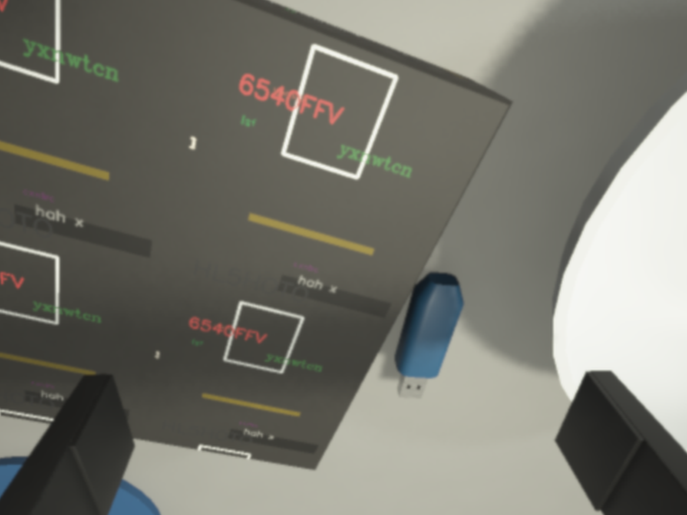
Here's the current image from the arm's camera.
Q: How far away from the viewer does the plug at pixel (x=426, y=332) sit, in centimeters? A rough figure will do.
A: 13 centimeters
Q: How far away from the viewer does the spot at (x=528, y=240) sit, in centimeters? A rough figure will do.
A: 13 centimeters
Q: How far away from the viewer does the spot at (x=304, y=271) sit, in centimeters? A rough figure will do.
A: 10 centimeters
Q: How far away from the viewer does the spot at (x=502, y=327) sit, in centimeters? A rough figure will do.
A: 15 centimeters
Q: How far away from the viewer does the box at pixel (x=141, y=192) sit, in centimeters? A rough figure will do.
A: 9 centimeters
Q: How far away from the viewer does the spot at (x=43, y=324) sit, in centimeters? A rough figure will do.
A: 10 centimeters
